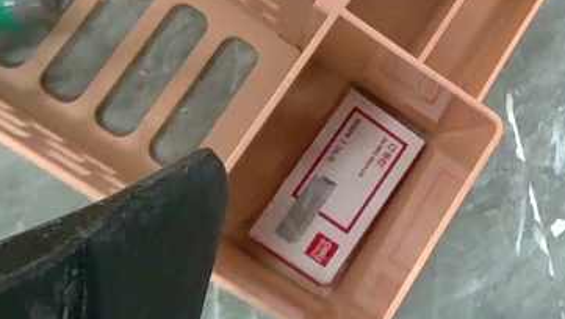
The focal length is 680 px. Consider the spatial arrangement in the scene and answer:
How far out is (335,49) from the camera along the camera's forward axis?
0.238 metres

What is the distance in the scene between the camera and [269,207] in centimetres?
26.8

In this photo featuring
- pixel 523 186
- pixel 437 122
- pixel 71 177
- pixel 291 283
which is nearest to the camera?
pixel 71 177

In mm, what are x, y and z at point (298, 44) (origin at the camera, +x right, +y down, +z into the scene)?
(7, -46, 269)

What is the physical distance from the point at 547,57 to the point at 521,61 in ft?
0.042

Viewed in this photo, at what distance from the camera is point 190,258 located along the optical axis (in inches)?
5.33

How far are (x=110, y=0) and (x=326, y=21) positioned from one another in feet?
0.388

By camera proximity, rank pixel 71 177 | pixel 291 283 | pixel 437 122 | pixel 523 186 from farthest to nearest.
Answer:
1. pixel 523 186
2. pixel 291 283
3. pixel 437 122
4. pixel 71 177

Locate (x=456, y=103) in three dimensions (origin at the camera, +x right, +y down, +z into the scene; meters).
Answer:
(0.054, -0.017, 0.206)

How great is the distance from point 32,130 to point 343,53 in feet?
0.341

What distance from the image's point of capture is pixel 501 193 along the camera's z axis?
0.288 metres

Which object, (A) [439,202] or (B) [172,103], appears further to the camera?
(B) [172,103]

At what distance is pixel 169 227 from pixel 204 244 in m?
0.020

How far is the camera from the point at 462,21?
0.918 ft

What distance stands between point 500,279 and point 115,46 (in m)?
0.186

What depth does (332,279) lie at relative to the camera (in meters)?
0.267

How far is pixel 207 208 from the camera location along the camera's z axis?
0.470 ft

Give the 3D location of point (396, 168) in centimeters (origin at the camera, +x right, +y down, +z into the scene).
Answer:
(4.6, 0.3, 26.8)

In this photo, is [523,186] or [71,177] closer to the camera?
[71,177]

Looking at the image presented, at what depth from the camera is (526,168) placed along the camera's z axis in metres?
0.288

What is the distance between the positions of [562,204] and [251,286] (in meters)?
0.157

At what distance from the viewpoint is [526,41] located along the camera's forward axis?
289 millimetres

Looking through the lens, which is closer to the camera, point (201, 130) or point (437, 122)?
point (437, 122)
